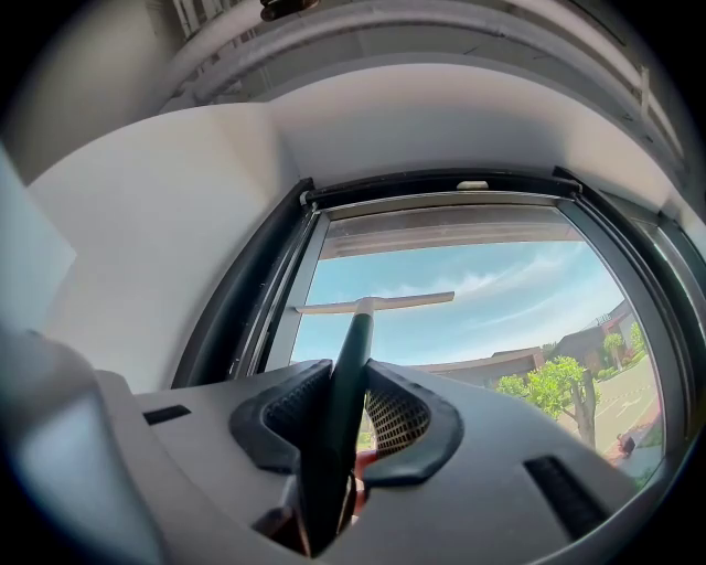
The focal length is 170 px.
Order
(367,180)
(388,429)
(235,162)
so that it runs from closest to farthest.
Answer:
(388,429)
(235,162)
(367,180)

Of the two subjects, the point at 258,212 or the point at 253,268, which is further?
the point at 258,212

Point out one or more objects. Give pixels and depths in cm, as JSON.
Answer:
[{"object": "squeegee", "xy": [354, 336], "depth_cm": 12.2}]

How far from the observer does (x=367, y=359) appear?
0.350 feet

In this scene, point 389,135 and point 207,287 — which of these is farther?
point 389,135

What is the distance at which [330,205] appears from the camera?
0.385m

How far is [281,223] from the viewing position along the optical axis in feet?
1.080

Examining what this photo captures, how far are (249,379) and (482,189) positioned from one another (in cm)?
49.2

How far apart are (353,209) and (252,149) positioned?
11.63 inches

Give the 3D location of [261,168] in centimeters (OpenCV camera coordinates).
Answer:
(-20.0, -25.4, 31.4)

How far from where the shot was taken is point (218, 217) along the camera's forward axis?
220 mm

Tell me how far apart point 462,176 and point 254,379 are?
477 mm

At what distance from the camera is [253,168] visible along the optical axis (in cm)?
28.8

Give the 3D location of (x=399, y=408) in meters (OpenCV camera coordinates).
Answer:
(0.025, 0.064, 0.068)

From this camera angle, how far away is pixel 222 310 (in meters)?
0.188

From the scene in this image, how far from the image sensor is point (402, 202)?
0.420 meters

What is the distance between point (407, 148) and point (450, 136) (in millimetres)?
130

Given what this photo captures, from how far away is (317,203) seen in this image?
0.393m
